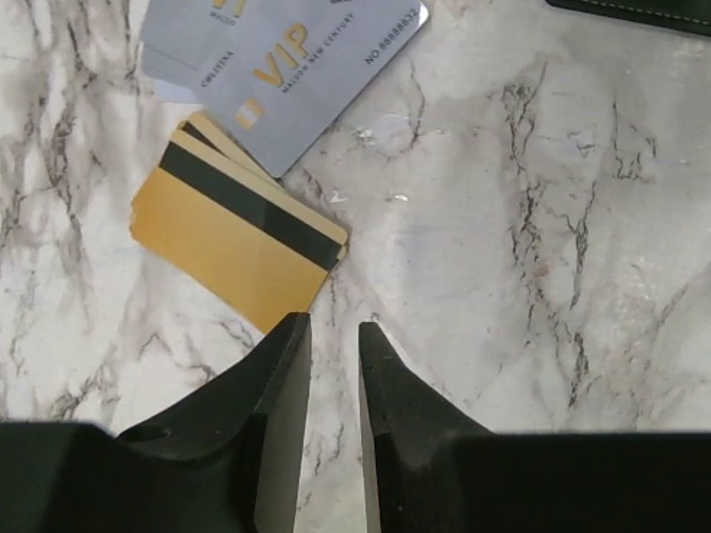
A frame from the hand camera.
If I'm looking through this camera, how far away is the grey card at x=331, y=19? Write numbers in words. twenty-one centimetres
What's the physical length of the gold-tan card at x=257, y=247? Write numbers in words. nine centimetres
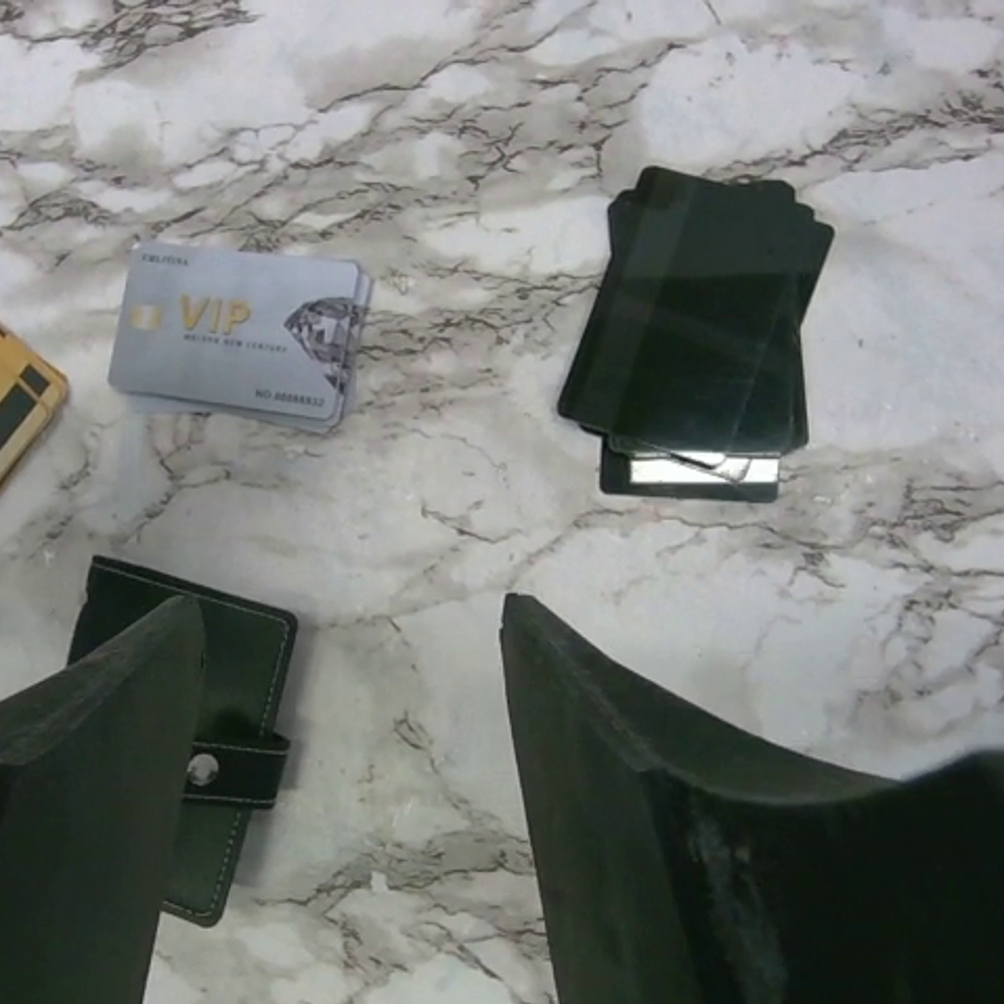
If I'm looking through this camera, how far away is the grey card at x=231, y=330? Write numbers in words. twenty-nine centimetres
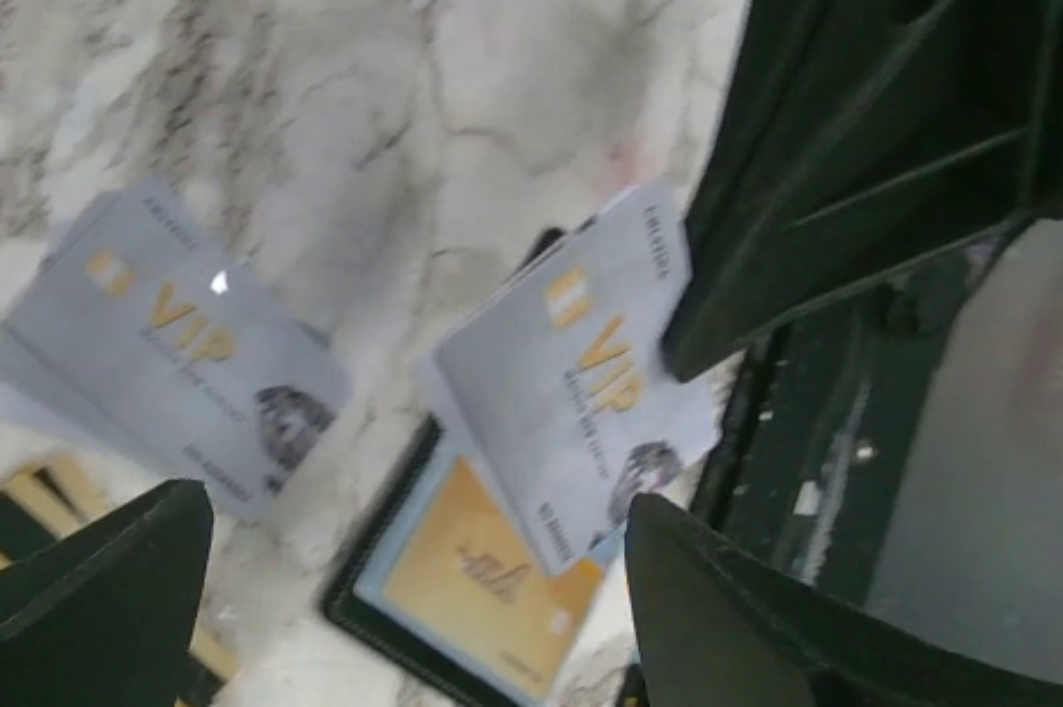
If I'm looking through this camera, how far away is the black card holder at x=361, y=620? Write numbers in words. twenty-eight centimetres
